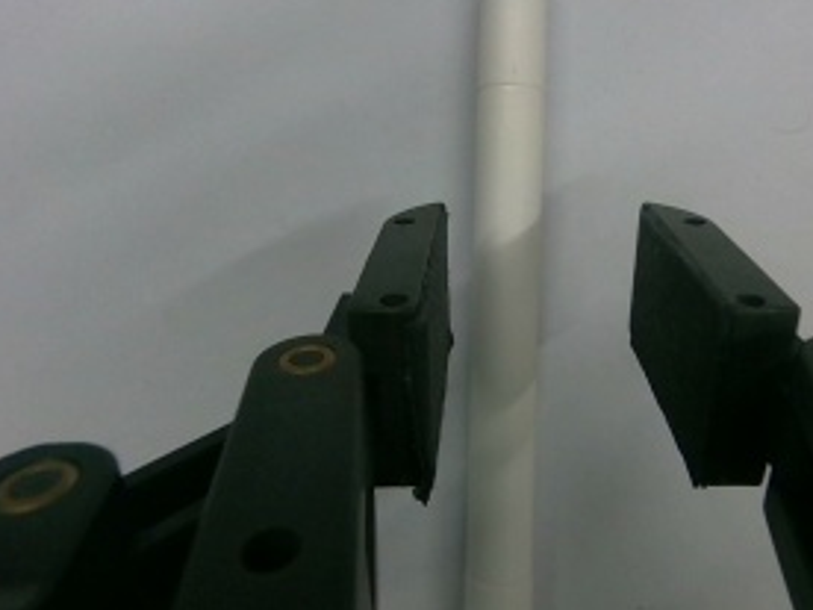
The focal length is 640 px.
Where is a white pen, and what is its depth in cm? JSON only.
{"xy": [508, 299], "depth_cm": 12.1}
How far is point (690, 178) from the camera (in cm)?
13.2
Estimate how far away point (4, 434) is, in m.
0.125
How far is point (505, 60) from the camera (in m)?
0.122
